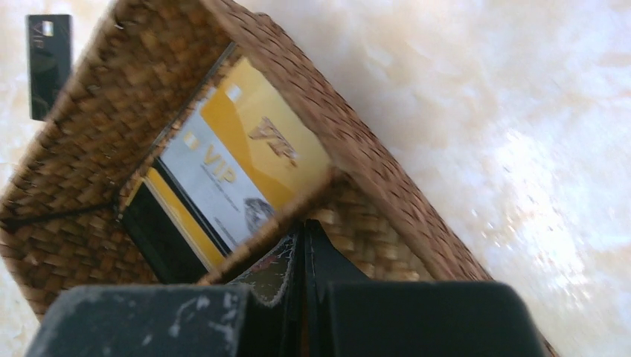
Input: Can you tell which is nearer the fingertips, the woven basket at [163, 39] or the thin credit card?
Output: The woven basket.
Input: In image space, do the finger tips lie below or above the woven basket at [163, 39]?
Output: Below.
